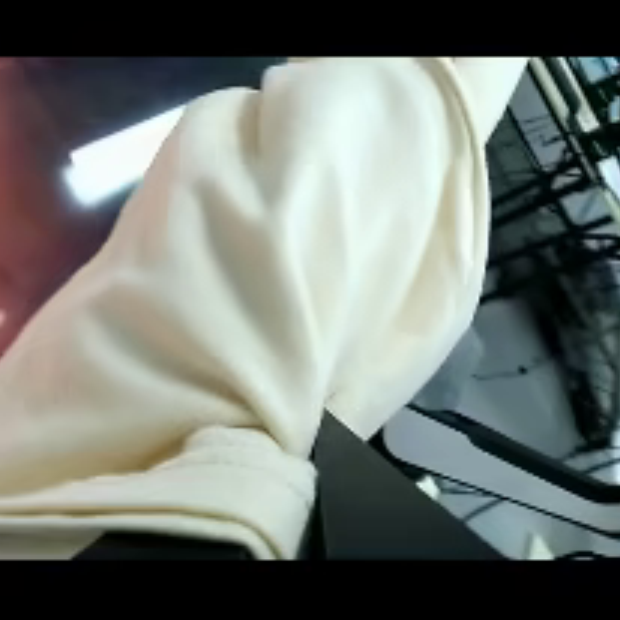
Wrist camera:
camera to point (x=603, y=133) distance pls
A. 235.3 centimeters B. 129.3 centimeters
A

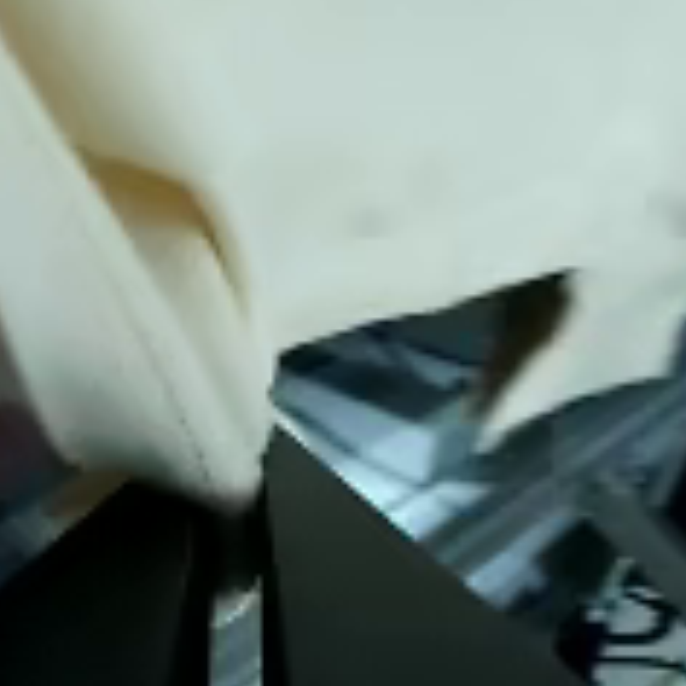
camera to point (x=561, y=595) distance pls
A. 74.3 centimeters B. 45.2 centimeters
A

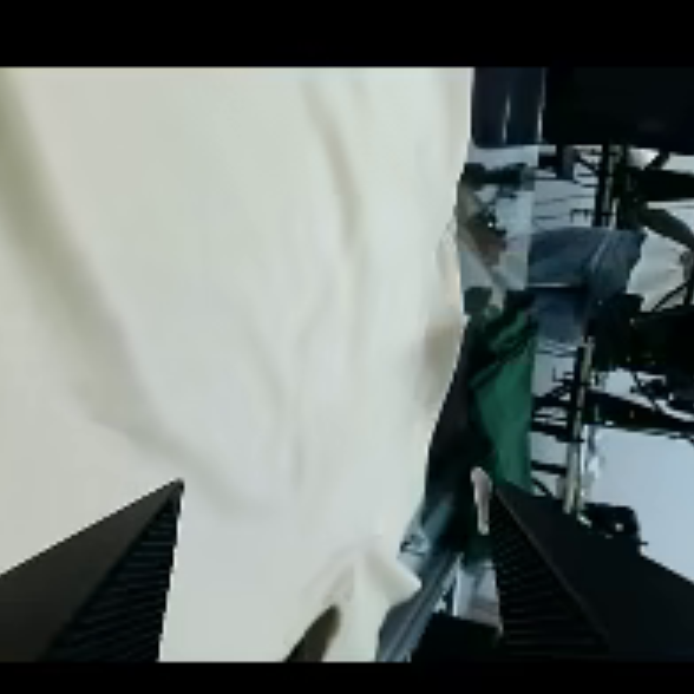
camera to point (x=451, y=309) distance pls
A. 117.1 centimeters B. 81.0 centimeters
B

